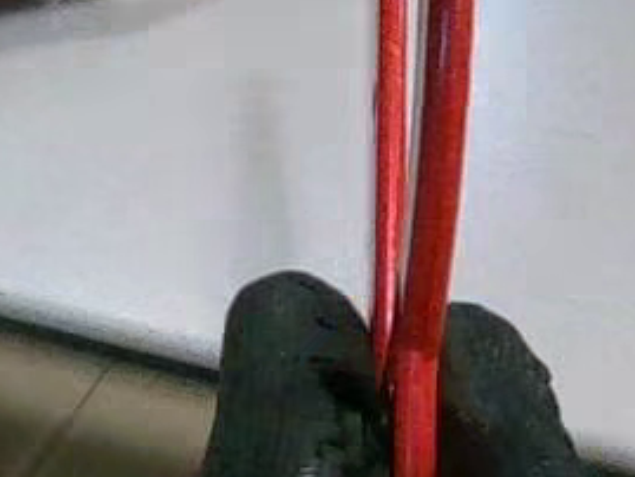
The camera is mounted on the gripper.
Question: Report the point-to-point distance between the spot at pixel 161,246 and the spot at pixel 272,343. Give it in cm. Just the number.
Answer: 22.2

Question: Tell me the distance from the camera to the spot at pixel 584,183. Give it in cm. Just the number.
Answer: 34.2

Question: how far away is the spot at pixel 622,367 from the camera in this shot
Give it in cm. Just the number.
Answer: 26.2

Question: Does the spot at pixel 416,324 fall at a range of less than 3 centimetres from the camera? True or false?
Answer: false

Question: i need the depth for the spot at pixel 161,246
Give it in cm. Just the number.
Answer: 29.4

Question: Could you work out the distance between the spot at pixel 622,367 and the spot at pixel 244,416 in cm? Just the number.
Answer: 21.3

